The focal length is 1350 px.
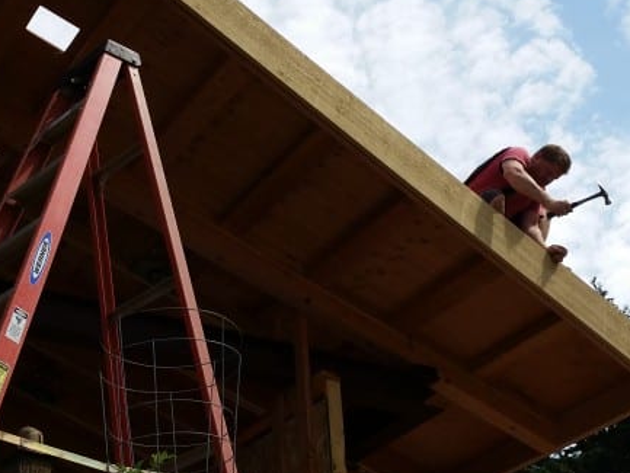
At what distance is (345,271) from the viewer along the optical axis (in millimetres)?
7890

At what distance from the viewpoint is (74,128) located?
5.39 m

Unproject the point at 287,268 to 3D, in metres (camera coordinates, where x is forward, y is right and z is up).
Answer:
(7.86, -0.16, -0.18)

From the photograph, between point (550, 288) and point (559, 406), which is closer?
point (550, 288)

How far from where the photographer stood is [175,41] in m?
6.69

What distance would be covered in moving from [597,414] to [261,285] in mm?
2300

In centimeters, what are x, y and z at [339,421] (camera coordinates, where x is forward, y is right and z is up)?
(770, 14, -104)

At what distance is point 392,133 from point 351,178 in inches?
21.7

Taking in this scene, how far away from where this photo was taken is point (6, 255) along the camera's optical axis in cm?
531

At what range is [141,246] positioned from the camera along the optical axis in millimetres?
8220

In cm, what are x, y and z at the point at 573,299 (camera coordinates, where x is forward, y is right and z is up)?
(741, 140, -34)

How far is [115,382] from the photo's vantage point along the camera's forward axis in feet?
18.9

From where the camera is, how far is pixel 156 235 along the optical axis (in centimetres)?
816

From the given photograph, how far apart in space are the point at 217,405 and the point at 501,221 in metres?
2.57

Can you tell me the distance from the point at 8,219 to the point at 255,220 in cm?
227

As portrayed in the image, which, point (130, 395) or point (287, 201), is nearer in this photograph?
point (287, 201)

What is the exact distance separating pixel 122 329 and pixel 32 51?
1.62 metres

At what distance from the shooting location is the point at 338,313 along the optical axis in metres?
8.08

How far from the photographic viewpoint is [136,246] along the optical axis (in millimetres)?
8219

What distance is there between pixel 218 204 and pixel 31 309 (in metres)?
3.03
